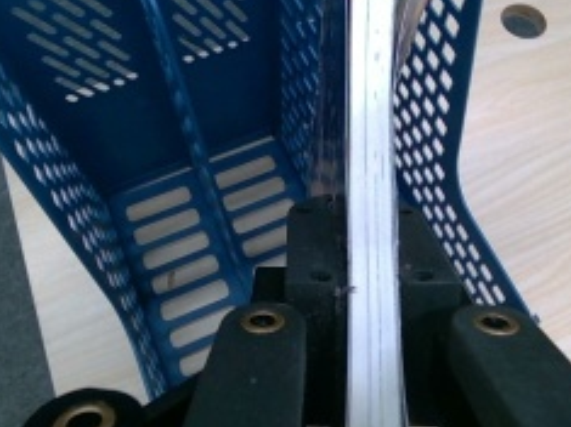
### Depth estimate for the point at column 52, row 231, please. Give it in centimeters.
47.2 cm

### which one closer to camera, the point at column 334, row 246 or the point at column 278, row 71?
the point at column 334, row 246

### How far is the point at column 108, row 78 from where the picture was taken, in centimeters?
35.6 cm

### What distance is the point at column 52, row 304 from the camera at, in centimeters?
44.5 cm

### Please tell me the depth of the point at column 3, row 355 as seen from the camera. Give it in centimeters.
103.6 cm

